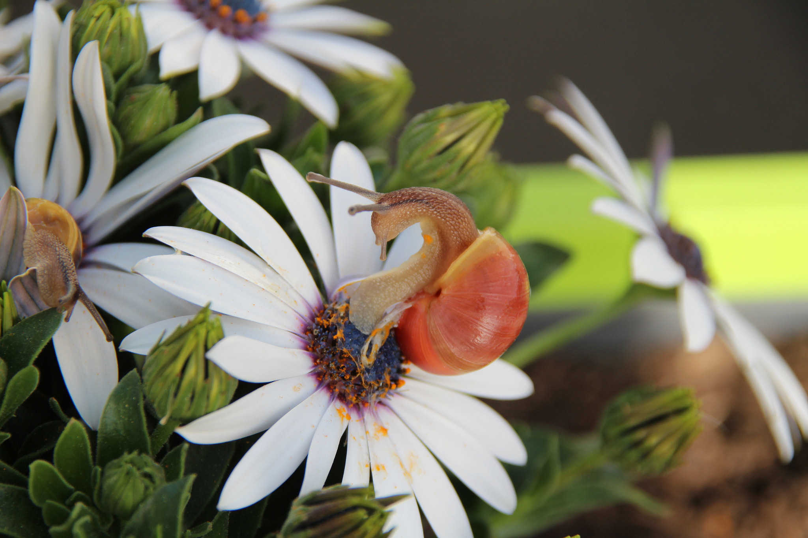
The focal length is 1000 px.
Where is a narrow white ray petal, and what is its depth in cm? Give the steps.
Pixel: (66, 121)
Edges: (68, 13), (68, 205)
Span in pixels = 205 − 13 = 192 px
Actual span ≈ 2.5 cm
Depth = focal length × actual span / span in pixels = 1000 × 2.5 / 192 = 13.0 cm
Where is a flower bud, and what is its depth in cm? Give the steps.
Pixel: (446, 144)
Edges: (384, 186), (506, 104)
Span in pixels = √((506 − 384)² + (186 − 104)²) = 147 px
Actual span ≈ 2.2 cm
Depth = focal length × actual span / span in pixels = 1000 × 2.2 / 147 = 15.0 cm
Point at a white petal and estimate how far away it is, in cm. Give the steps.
Pixel: (169, 170)
Edges: (81, 228), (255, 117)
Span in pixels = √((255 − 81)² + (228 − 117)²) = 206 px
Actual span ≈ 2.7 cm
Depth = focal length × actual span / span in pixels = 1000 × 2.7 / 206 = 13.1 cm
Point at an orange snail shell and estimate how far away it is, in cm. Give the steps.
Pixel: (468, 310)
Edges: (420, 367), (517, 254)
Span in pixels = √((517 − 420)² + (367 − 254)²) = 149 px
Actual span ≈ 1.9 cm
Depth = focal length × actual span / span in pixels = 1000 × 1.9 / 149 = 12.8 cm
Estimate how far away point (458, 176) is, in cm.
15.0
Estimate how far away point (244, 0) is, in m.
0.17
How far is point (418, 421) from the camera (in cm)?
13.9
